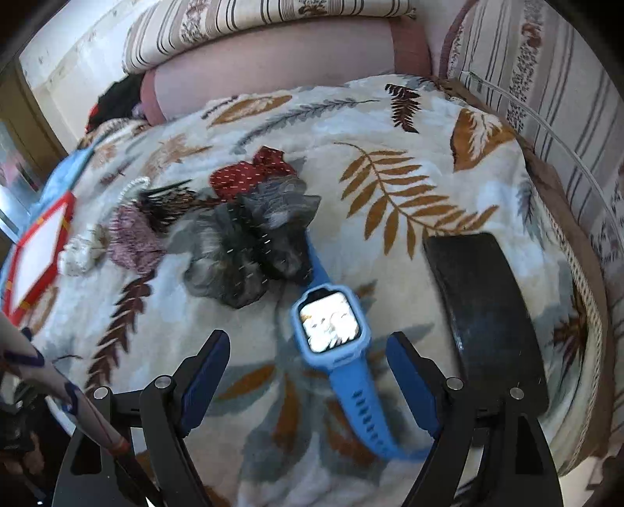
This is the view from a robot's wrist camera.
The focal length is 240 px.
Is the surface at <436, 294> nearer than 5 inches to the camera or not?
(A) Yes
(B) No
B
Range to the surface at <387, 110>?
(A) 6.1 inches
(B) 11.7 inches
B
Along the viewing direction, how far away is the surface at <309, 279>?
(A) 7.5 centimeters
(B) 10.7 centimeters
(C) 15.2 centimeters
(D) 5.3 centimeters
C
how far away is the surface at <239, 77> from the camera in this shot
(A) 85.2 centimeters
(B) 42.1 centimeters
B
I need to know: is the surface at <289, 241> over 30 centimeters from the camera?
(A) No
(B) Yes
A
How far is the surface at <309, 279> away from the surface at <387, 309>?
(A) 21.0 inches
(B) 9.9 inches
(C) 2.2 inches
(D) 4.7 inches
C
